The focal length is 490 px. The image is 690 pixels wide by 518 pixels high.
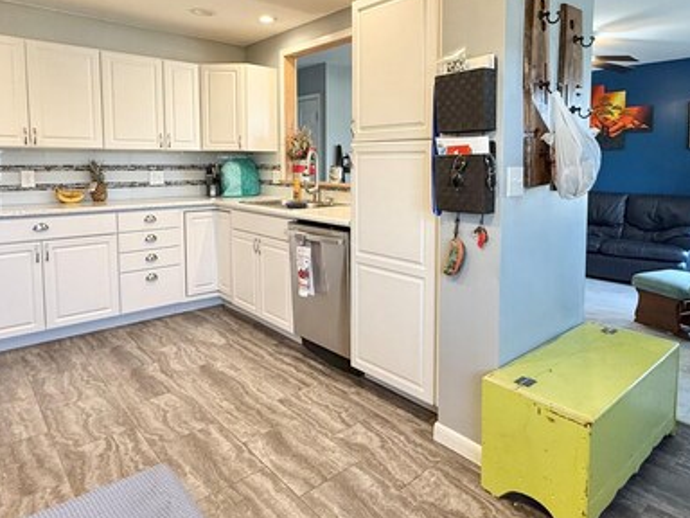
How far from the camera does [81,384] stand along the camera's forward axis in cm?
301

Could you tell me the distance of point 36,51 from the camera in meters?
3.47

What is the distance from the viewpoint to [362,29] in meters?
2.39

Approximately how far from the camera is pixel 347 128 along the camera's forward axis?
580 cm

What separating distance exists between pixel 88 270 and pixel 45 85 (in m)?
1.34

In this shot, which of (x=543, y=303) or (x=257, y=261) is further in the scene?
(x=257, y=261)

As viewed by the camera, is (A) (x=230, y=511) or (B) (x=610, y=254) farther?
(B) (x=610, y=254)

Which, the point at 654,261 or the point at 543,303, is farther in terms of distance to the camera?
the point at 654,261

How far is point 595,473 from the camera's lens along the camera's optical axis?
1.65 m

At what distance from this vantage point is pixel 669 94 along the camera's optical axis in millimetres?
5002

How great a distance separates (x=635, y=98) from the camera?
5.32 metres

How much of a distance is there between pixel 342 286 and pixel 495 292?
1068mm

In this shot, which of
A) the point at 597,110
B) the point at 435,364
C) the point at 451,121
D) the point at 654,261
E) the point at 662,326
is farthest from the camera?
the point at 597,110

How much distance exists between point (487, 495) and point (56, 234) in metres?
3.10

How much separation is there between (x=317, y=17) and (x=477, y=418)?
10.3ft

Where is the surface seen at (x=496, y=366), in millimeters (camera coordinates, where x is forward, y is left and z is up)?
(1978, -615, -414)

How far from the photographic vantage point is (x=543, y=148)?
200cm

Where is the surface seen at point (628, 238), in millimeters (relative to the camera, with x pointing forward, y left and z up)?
(5118, -3090, 238)

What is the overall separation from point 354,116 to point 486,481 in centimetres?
176

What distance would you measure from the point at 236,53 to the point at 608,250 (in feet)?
13.9

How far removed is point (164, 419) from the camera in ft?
8.49

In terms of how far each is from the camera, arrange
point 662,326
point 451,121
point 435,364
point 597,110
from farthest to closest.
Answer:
point 597,110 → point 662,326 → point 435,364 → point 451,121

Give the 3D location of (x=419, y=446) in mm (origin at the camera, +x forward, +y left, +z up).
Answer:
(2268, -345, -814)
